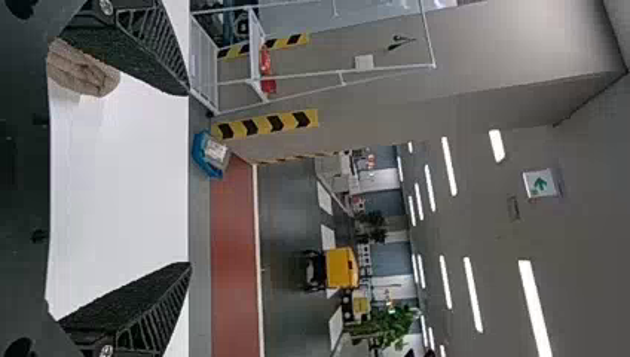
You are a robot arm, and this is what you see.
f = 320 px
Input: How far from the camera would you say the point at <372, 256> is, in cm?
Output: Roughly 1487.1 cm from the viewpoint.
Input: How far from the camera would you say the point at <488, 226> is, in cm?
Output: Roughly 468.8 cm from the viewpoint.
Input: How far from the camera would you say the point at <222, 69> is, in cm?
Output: Roughly 244.3 cm from the viewpoint.
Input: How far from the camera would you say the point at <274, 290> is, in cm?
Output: Roughly 343.2 cm from the viewpoint.
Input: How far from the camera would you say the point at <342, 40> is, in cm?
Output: Roughly 233.5 cm from the viewpoint.
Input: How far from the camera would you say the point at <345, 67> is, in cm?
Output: Roughly 228.3 cm from the viewpoint.
